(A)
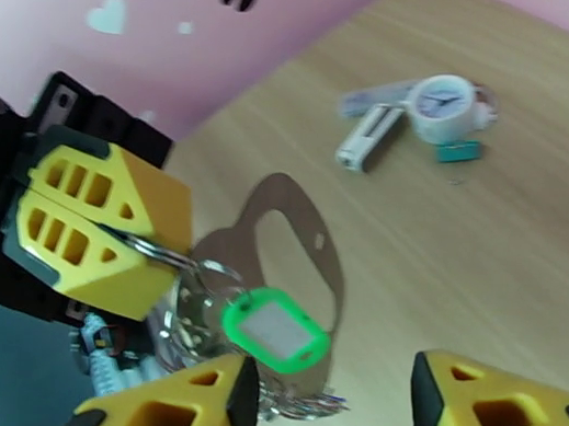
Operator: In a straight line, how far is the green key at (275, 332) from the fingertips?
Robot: 0.043 m
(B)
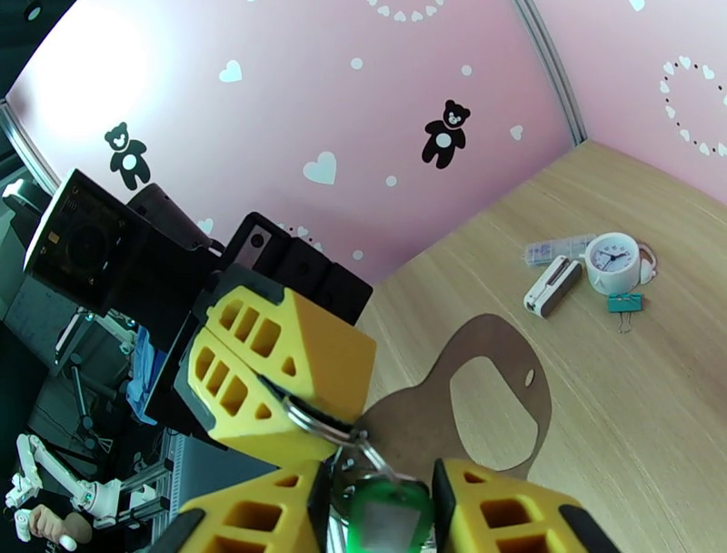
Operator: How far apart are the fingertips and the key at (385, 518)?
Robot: 0.013 m
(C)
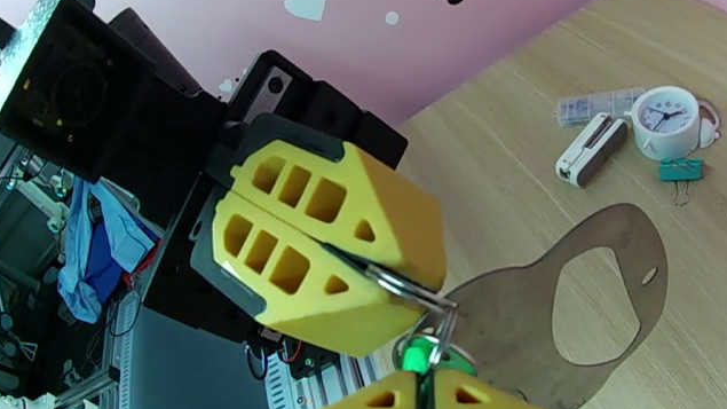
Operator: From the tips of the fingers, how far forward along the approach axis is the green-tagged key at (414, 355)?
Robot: 0.011 m
